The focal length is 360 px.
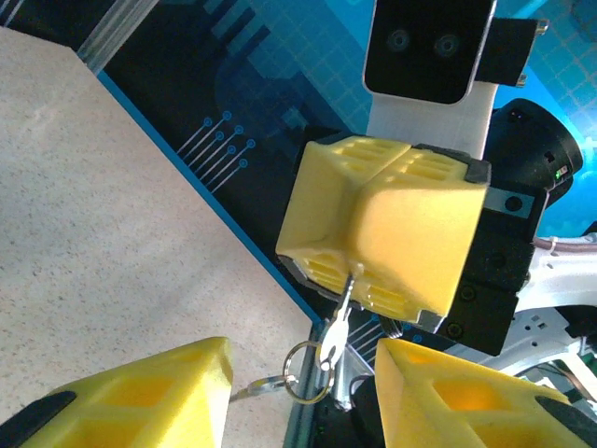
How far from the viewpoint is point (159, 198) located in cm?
58.6

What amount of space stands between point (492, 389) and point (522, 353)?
1.317ft

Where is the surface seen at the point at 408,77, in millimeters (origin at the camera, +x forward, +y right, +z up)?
(144, 44, 58)

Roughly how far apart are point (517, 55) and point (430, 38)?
0.032 m

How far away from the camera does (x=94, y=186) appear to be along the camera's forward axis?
1.563 ft

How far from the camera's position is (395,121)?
0.498 ft

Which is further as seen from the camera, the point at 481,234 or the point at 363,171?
the point at 481,234

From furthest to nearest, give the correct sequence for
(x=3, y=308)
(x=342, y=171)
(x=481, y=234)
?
(x=3, y=308)
(x=481, y=234)
(x=342, y=171)

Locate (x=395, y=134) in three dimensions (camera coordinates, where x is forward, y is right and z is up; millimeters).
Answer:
(153, 41, 37)

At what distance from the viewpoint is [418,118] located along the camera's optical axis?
0.483 ft

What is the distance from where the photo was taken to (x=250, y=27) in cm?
69.2

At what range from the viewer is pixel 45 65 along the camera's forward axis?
57.4 cm

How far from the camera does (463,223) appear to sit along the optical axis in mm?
85

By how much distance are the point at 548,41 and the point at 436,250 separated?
719mm

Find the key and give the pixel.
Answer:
(341, 308)

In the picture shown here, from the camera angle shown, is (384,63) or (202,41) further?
(202,41)

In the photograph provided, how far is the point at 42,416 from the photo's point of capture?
0.192ft

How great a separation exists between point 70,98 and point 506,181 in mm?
639
